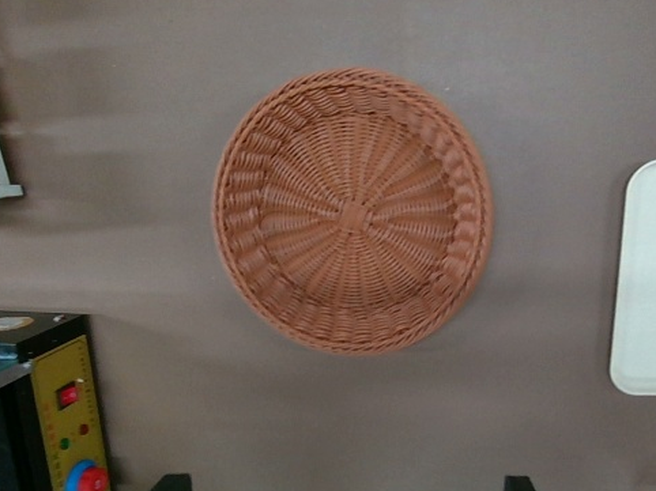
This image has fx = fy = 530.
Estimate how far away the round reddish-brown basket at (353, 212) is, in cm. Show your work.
Physical size ≈ 29.0 cm
Edges: (353, 68), (353, 354)
Apparent size = 354 - 68 = 286 px
Depth = focal length × physical size / apparent size = 530 × 29.0 / 286 = 53.7 cm
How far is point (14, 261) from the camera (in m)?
0.66
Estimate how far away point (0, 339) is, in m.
0.57
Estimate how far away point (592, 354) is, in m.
0.61
